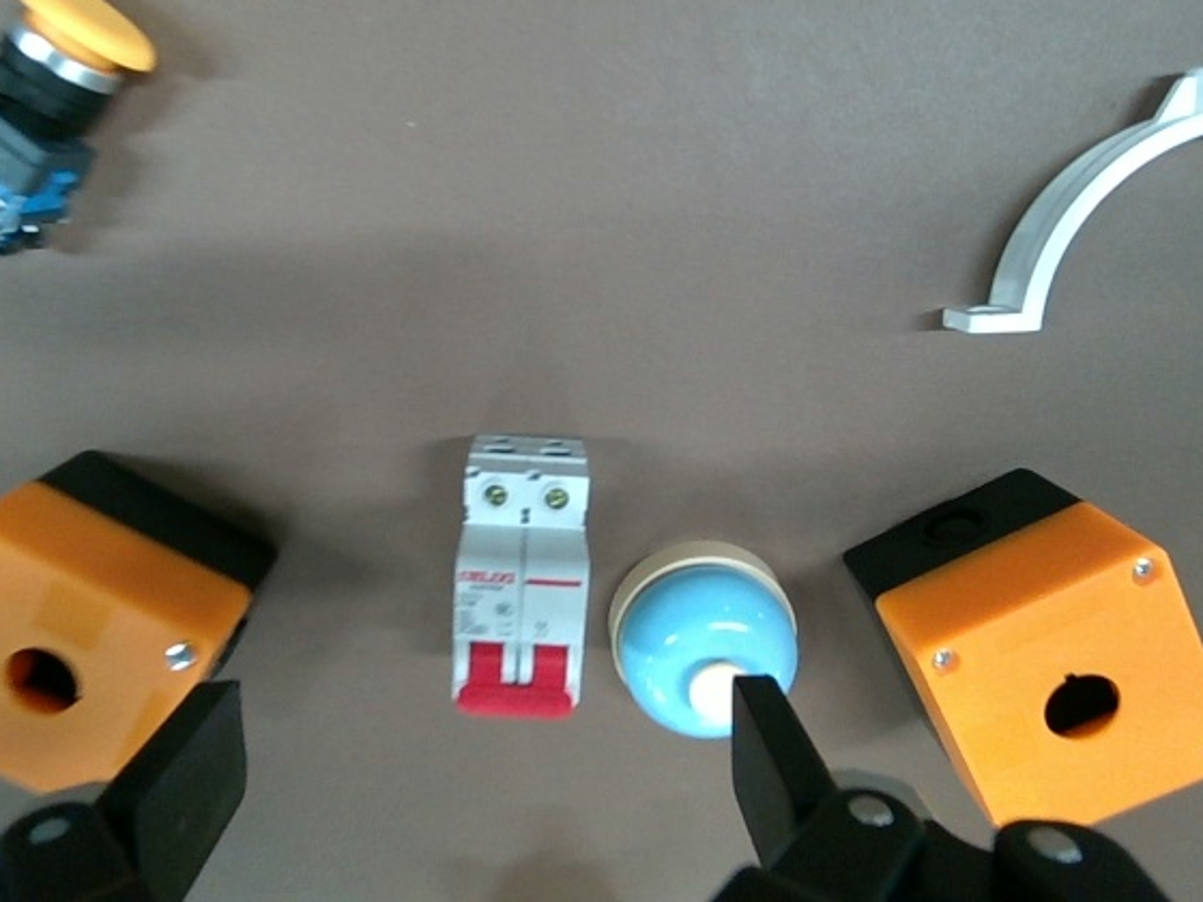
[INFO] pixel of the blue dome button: (703, 641)
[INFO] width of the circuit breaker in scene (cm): 3.6
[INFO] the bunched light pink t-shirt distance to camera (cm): Can't see any bunched light pink t-shirt
